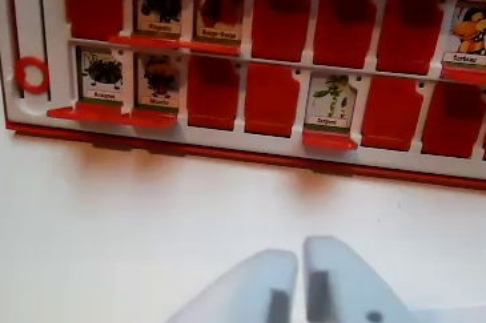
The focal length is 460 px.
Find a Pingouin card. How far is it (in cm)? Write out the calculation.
Location: (97, 65)
Opposite edges: (99, 49), (99, 101)
Size in the image = 101 - 49 = 52 px
Actual size ≈ 2.8 cm
Distance from the camera = focal length · actual size / size in the image = 460 · 2.8 / 52 = 24.8 cm
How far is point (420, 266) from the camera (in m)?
0.237
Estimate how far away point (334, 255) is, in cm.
9.6
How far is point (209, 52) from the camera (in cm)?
23.6
